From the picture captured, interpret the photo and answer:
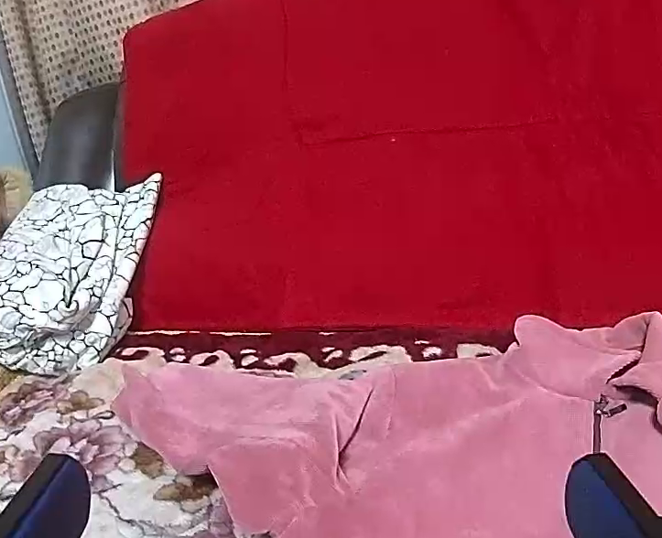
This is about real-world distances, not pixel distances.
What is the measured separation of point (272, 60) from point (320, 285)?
333 mm

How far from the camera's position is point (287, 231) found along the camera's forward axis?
2.353 ft

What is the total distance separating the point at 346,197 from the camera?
2.276 feet

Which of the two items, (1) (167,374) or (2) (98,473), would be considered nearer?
(2) (98,473)

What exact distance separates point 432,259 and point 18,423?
0.538 meters

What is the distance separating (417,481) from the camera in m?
0.379

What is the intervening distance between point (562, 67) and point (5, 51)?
1.194 metres

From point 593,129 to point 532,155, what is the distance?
8.0 centimetres

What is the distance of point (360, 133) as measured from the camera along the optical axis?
0.697 meters

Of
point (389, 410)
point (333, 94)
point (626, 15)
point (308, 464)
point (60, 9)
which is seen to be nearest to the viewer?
point (308, 464)

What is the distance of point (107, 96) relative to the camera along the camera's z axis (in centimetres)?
106.6

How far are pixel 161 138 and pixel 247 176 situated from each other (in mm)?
192

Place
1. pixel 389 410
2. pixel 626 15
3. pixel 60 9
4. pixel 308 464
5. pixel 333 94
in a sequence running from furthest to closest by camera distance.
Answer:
1. pixel 60 9
2. pixel 333 94
3. pixel 626 15
4. pixel 389 410
5. pixel 308 464

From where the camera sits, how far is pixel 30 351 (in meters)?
0.699

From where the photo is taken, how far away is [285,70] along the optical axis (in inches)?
29.61

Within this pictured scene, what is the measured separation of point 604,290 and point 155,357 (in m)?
0.542

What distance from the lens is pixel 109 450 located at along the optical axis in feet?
1.713

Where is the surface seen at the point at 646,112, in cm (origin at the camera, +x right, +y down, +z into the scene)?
(35.7, -18.0, 54.8)

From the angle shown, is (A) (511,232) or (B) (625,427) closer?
(B) (625,427)

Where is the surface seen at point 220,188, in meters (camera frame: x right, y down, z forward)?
(-0.157, -0.116, 0.784)

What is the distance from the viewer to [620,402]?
15.78 inches

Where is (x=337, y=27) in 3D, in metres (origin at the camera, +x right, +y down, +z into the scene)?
(0.009, -0.331, 0.722)

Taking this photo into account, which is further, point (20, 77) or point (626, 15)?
point (20, 77)
